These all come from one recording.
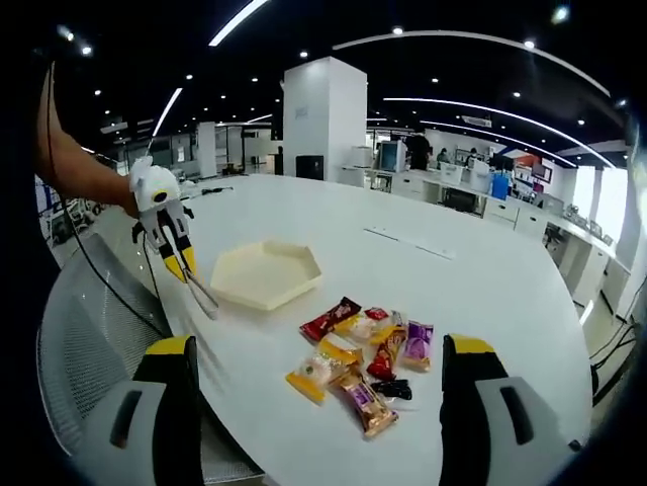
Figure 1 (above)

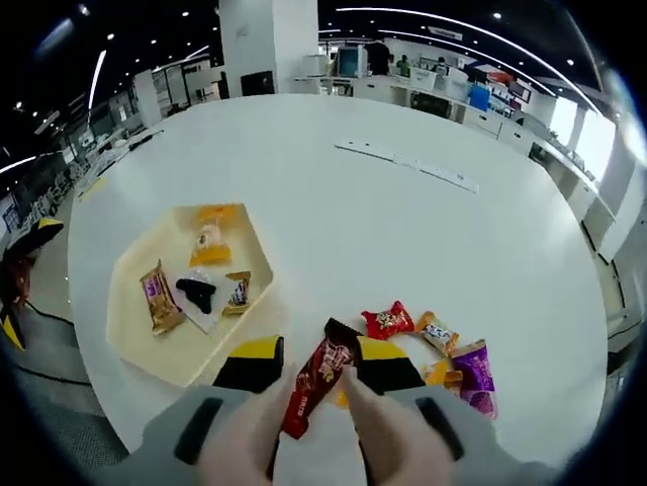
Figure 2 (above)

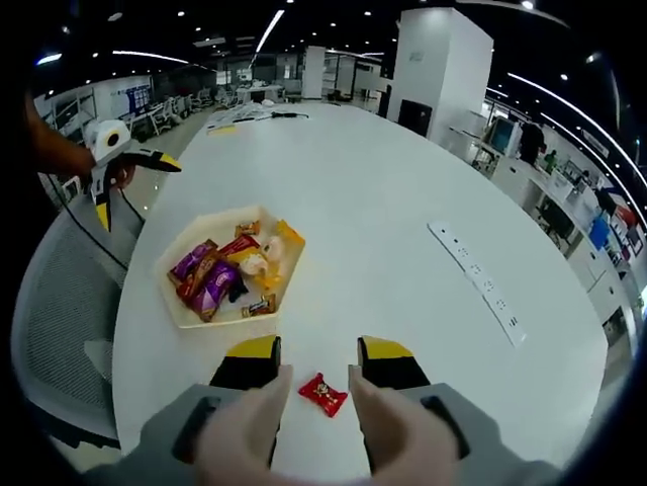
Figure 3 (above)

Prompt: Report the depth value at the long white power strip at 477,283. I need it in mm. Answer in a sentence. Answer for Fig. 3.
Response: The camera is 291 millimeters from the long white power strip at 477,283.

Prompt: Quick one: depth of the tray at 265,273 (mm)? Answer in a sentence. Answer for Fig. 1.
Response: It's about 412 millimeters away.

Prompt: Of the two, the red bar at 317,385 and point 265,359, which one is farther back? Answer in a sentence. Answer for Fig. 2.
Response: It would be the red bar at 317,385.

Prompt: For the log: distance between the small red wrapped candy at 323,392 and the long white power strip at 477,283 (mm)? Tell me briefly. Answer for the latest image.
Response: Close to 300 millimeters.

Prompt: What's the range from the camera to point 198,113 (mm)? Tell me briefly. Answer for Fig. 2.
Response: Close to 897 millimeters.

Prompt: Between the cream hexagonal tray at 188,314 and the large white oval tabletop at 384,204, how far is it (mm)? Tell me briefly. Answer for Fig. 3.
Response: 407 millimeters or so.

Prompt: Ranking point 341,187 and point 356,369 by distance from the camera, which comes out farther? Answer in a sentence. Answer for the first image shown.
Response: That would be point 341,187.

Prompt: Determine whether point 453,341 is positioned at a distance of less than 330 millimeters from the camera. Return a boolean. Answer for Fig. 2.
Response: true

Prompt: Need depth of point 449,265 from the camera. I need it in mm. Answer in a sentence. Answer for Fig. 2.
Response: It's 203 millimeters away.

